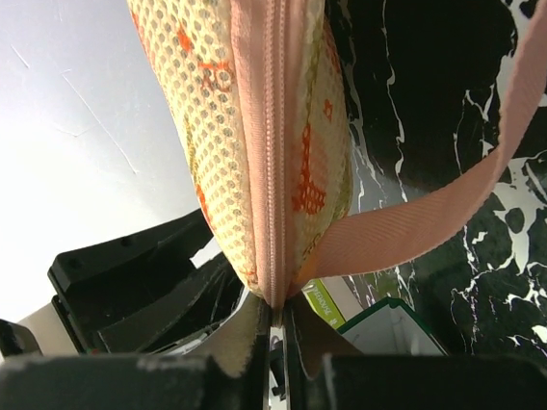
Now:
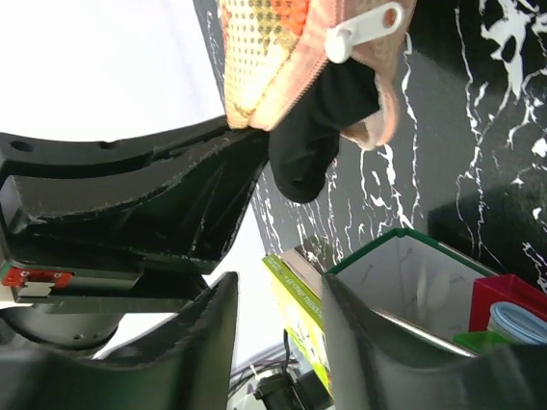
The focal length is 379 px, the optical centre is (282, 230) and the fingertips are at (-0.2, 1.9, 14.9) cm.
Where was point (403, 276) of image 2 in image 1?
[395, 335]
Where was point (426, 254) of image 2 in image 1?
[415, 326]
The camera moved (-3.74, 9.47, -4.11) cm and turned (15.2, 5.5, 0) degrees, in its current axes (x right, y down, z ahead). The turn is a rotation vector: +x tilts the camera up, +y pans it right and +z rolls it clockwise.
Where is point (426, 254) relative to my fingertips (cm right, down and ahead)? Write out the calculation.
Match in image 1: (415, 326)
Lens distortion: small
With the camera's turn undone = (415, 326) rotated by (-15.2, -5.5, 0) degrees = (387, 439)
Parallax in y = 439 - 254 = 185 px
Pixels from centre = 439 - 230 = 209 px
Depth = (focal length * move down - pixels from centre * move ahead) / parallax = (379 * 9.47 - 209 * (-4.11)) / 185 = (3589.13 - (-858.99)) / 185 = 4448.12 / 185 = 24.0 cm
Right of the camera = (x - centre x) * depth / focal length = (426 - 282) * 24.0 / 379 = 9.1 cm
Down from the camera = (y - centre y) * depth / focal length = (254 - 230) * 24.0 / 379 = 1.5 cm
From the fingertips = (right, down, depth) - fingertips = (9.1, 1.5, 24.0) - (-0.2, 1.9, 14.9) = (9.3, -0.4, 9.1) cm
If I closed now, would that point be between the fingertips? no
